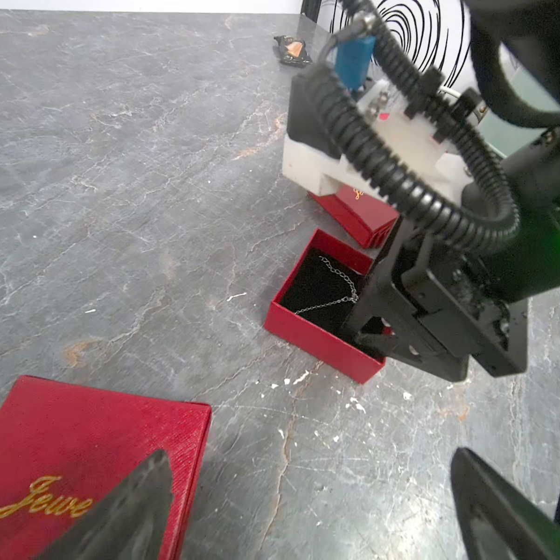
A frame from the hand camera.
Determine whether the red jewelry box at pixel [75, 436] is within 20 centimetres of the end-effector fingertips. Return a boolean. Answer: True
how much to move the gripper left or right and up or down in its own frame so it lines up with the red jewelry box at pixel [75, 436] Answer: Left: 9.9 centimetres, down: 2.6 centimetres
